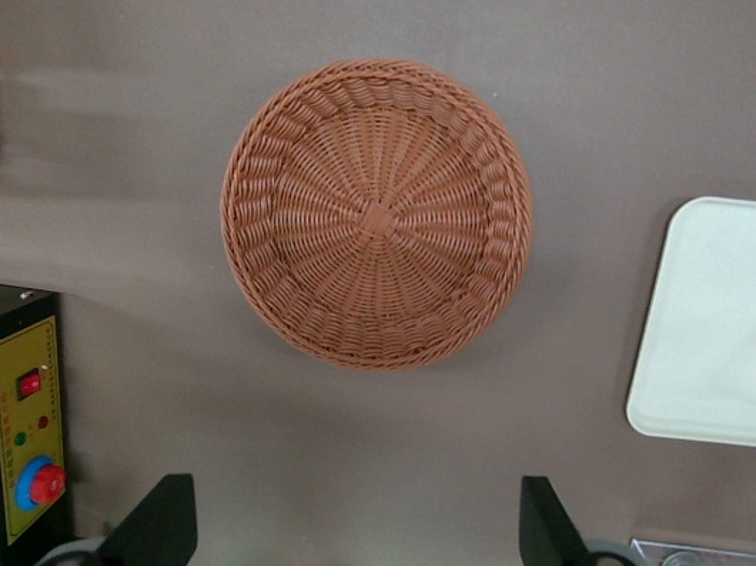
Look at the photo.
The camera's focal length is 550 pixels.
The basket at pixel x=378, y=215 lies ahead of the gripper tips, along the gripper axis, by 410 mm.
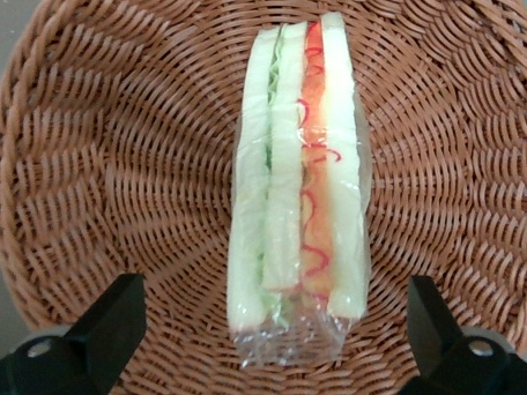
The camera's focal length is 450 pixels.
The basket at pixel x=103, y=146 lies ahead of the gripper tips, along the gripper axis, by 103 mm.
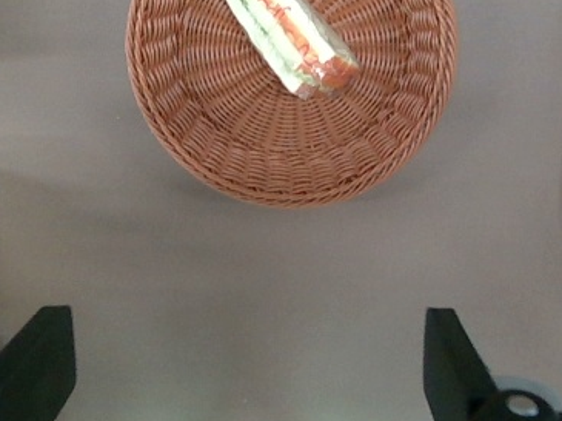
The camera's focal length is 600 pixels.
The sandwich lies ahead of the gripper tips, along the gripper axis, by 327 mm.
